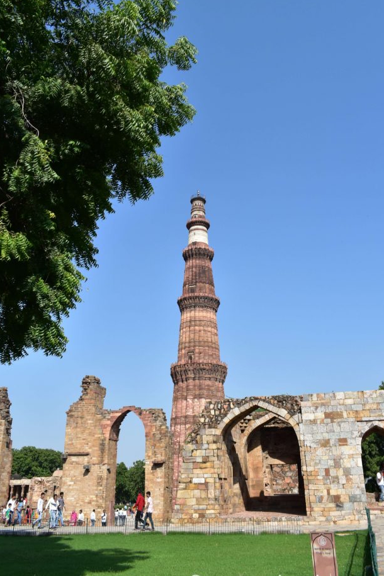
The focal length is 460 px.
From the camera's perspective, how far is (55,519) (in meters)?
13.6

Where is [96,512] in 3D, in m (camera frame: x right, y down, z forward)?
(-4.37, 10.30, 21.42)

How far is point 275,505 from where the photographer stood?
19615mm

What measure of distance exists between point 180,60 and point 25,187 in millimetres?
3274

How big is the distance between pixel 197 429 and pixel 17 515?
798cm

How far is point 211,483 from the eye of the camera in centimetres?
1495

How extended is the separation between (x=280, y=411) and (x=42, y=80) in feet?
41.1

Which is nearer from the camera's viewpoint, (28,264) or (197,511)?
(28,264)

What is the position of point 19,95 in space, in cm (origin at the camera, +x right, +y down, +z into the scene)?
(-204, -228, 551)

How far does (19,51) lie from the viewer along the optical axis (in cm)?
565

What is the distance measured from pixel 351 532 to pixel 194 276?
886 inches

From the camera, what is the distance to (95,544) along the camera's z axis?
9.53 metres

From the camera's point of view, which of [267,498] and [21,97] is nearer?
[21,97]

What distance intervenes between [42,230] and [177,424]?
994 inches

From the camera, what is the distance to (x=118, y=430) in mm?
24066

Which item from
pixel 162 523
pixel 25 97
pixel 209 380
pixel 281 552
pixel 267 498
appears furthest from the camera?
pixel 209 380

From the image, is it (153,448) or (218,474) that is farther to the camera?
(153,448)

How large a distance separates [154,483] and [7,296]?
19.2m

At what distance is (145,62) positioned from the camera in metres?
6.14

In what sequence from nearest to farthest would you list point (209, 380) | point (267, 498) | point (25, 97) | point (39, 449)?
1. point (25, 97)
2. point (267, 498)
3. point (209, 380)
4. point (39, 449)

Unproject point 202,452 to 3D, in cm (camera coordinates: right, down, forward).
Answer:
(35, 547, 1549)

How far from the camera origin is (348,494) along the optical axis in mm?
13458

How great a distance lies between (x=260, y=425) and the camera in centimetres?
1921
